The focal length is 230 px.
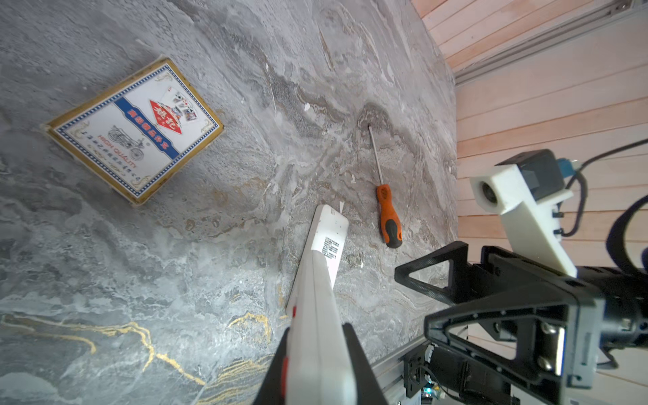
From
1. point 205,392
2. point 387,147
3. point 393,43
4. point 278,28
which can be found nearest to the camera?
point 205,392

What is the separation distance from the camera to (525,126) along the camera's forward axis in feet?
2.15

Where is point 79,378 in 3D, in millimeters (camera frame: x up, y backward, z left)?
(-100, -143, 151)

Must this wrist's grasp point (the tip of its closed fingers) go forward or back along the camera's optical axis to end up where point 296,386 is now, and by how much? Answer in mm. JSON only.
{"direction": "back", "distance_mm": 43}

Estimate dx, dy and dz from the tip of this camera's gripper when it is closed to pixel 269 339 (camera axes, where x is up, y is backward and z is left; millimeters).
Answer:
(-75, -141, 48)

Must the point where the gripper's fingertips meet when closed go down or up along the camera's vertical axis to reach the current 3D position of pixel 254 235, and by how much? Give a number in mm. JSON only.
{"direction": "up", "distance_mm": 26}

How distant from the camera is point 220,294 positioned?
0.670 feet

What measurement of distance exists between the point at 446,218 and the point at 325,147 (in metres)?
0.47

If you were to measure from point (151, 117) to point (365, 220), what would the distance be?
11.35 inches

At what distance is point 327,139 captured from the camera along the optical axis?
311 mm

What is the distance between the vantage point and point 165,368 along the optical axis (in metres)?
0.17

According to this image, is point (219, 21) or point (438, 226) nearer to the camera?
point (219, 21)

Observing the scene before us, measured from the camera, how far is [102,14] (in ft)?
0.52

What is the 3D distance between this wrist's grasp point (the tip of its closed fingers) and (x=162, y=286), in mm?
144

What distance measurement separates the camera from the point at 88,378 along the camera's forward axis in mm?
146

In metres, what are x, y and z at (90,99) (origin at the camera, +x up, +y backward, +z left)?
(0.070, -0.153, 0.153)

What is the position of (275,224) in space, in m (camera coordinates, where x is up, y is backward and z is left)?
(-0.016, -0.246, 0.045)

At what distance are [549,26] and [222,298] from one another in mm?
973

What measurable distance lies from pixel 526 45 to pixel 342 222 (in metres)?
0.81

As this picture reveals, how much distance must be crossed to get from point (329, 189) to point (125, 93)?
21.8cm

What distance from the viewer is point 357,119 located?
359mm

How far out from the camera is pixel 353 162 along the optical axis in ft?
1.14

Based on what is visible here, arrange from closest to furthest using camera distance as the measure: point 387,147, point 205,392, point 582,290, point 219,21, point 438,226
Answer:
point 582,290, point 205,392, point 219,21, point 387,147, point 438,226

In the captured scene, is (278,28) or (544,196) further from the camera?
(278,28)

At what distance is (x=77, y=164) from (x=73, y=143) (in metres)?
0.02

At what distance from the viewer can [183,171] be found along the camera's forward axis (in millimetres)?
190

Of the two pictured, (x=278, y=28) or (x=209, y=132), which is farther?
(x=278, y=28)
